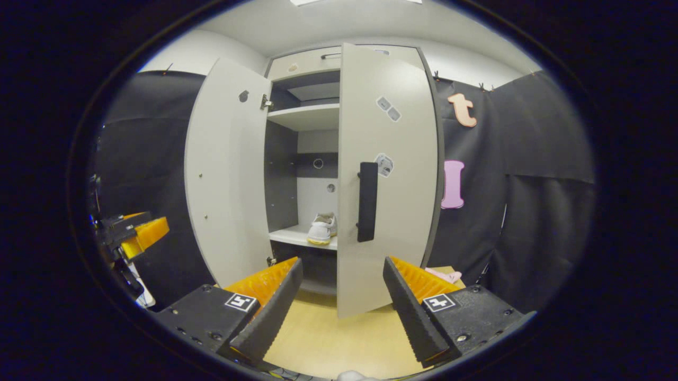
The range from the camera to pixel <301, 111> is 43.6 centimetres.
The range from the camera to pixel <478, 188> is 76.9 centimetres.
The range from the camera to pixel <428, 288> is 8.6 centimetres.
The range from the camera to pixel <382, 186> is 32.3 centimetres.
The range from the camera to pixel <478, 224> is 79.2 centimetres.
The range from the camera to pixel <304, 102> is 65.7 centimetres.
